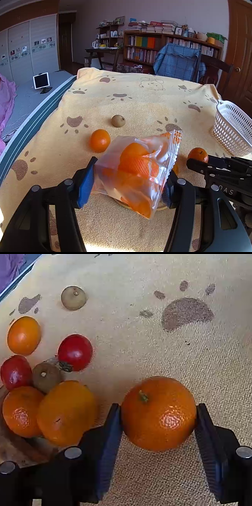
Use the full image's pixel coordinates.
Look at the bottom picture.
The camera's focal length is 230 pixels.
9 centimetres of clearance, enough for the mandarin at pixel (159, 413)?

Yes.

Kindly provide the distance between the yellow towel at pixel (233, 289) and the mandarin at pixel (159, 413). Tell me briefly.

Straight-line distance, the yellow towel at pixel (233, 289) to the mandarin at pixel (159, 413): 14.0 centimetres.

